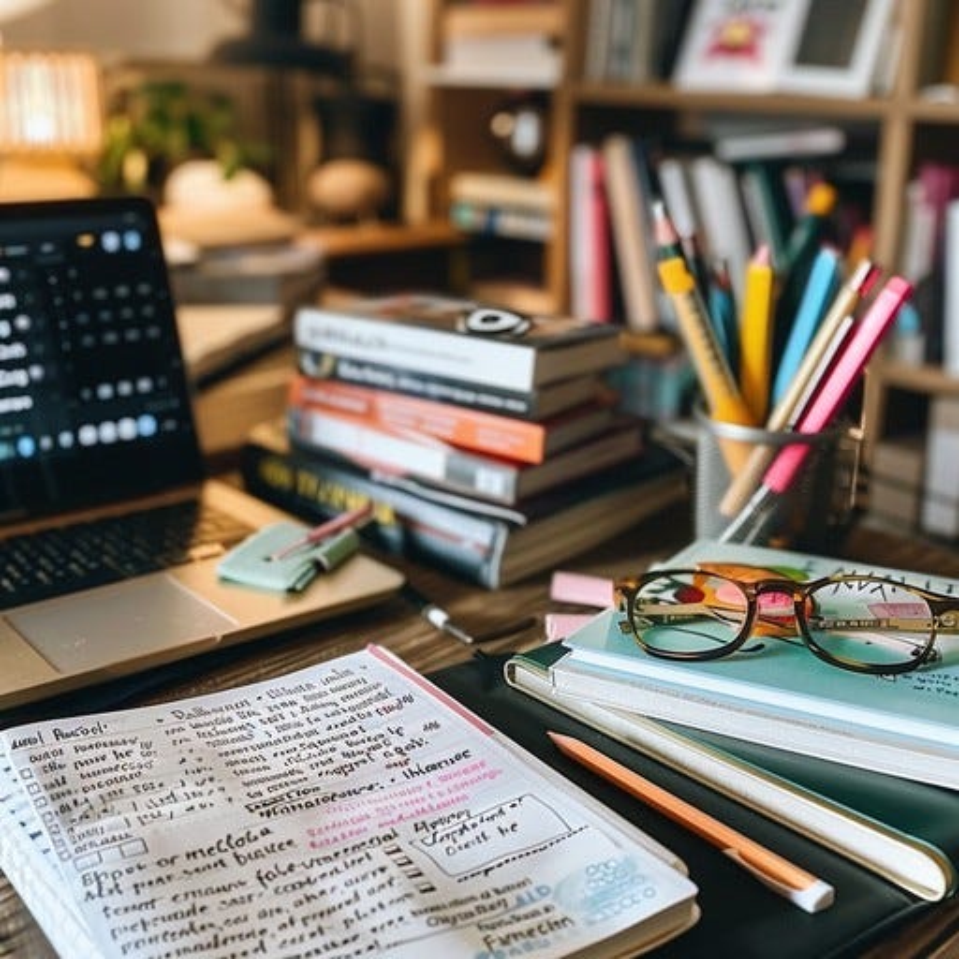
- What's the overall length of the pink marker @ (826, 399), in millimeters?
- ~146 mm
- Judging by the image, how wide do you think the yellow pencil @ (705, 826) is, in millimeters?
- ~8 mm
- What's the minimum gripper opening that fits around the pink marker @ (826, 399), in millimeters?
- ~13 mm
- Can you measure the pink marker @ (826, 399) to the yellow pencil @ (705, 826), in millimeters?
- ~256 mm
